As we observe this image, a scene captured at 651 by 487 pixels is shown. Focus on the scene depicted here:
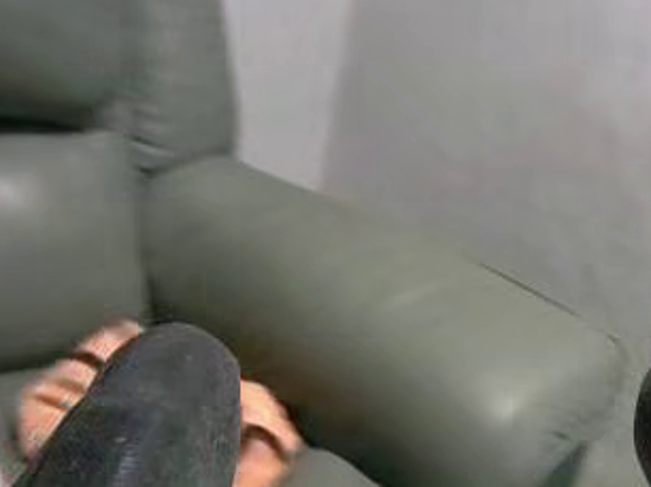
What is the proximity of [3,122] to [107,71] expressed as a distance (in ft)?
0.403

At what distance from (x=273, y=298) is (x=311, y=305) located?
44 millimetres

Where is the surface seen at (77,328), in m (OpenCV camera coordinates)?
(-0.263, 0.092, 0.935)

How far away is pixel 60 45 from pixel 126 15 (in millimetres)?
98

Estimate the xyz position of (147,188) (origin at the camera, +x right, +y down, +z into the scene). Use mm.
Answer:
(-205, -63, 1030)

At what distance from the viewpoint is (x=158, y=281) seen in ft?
3.241

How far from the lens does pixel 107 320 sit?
37.54 inches

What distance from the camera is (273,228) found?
3.092 feet

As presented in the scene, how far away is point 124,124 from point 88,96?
0.061 m

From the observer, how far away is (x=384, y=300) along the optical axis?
85.4 cm

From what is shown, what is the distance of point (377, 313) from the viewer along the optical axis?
847 mm

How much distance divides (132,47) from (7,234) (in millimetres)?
260

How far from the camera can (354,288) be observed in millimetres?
869

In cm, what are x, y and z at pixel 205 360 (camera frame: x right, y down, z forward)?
(-1.3, 1.3, 9.4)

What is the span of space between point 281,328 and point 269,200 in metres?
0.177

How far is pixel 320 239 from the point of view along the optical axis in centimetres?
92.0

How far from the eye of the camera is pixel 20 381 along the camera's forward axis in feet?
2.926

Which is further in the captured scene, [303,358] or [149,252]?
[149,252]

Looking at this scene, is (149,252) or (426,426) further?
(149,252)

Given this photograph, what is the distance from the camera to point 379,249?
91.0 centimetres
